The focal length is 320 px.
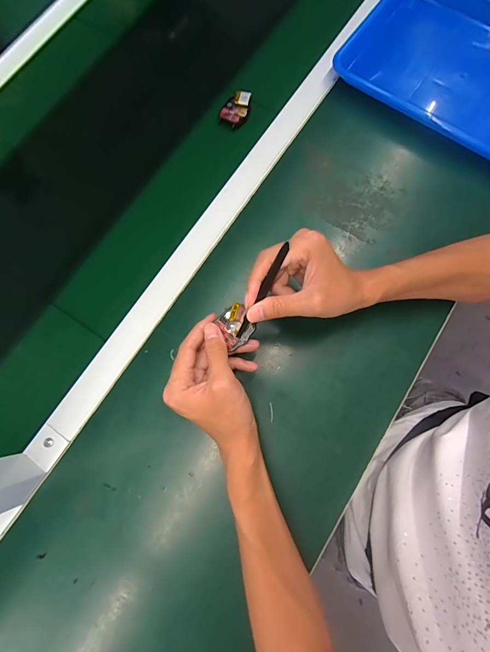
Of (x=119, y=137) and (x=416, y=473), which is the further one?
(x=119, y=137)

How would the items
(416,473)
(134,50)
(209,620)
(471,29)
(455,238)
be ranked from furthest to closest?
1. (134,50)
2. (471,29)
3. (455,238)
4. (416,473)
5. (209,620)

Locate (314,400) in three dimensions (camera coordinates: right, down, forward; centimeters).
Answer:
(8.2, 8.7, 37.9)

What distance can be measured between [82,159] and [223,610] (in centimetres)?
146.5

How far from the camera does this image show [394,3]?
50.5cm

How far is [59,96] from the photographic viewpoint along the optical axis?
111.5cm

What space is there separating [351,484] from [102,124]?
4.623 ft

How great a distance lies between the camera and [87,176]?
4.264 feet

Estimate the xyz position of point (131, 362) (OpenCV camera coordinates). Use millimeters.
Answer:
(-139, 45, 396)

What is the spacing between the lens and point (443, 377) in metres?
1.06

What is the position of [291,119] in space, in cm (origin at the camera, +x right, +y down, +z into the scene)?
(6.9, -30.6, 47.9)

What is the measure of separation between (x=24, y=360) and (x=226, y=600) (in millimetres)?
371

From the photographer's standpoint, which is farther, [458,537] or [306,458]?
[306,458]

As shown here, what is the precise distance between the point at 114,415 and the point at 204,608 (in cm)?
22.5

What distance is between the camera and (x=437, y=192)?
17.57 inches

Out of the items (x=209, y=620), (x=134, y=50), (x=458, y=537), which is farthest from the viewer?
(x=134, y=50)

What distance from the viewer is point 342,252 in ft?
1.38

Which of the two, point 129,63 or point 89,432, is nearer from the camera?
point 89,432

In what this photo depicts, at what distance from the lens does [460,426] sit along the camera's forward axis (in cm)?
38.6

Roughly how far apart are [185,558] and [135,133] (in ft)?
4.52

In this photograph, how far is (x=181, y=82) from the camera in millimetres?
1118

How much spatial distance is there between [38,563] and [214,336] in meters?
0.31

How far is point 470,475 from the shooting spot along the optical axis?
327mm
